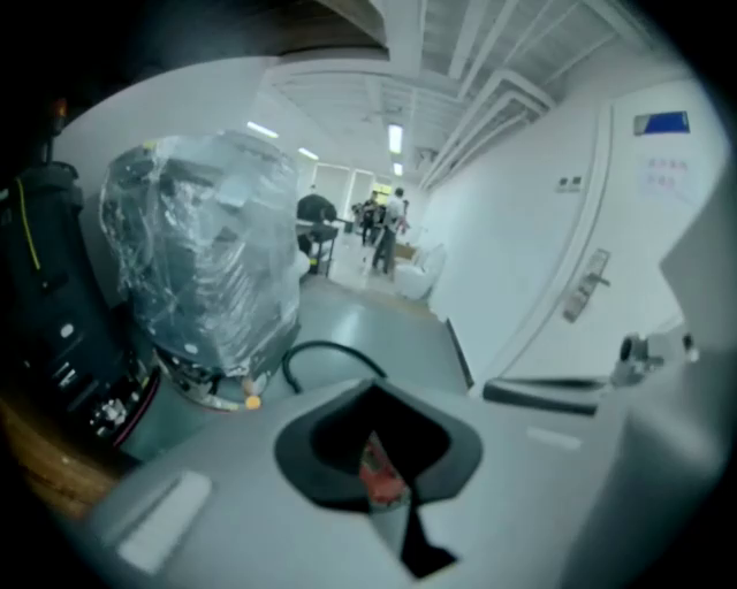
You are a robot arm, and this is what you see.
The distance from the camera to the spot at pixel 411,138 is 2.7 meters.
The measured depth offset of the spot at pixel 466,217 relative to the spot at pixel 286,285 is 1.3 meters.
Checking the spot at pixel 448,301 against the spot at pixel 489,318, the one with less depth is the spot at pixel 489,318.
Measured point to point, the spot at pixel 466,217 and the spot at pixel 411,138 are 2.2 meters apart.
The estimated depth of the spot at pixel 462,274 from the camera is 1.8 meters.
